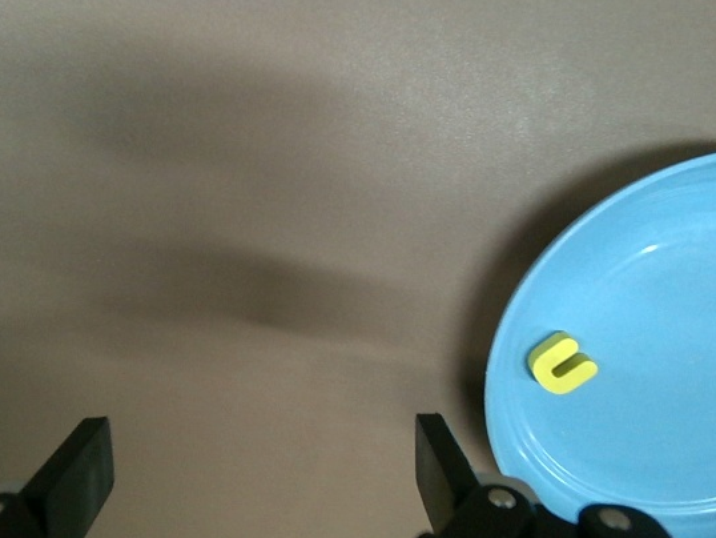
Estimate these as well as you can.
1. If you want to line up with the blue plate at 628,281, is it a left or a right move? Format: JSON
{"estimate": "right"}
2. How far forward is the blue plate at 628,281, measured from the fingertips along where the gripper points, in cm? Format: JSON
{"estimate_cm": 6.0}
